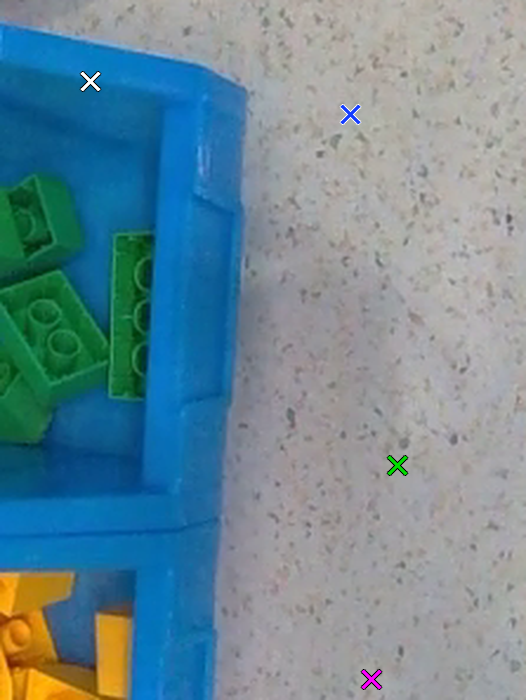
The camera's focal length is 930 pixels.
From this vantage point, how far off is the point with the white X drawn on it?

0.283 metres.

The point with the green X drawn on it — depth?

0.328 metres.

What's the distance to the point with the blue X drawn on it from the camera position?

0.338 metres.

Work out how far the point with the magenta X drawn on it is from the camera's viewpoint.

0.330 metres.

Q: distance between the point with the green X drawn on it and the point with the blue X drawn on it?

0.126 metres.

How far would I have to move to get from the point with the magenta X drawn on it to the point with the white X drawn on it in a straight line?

0.226 metres.

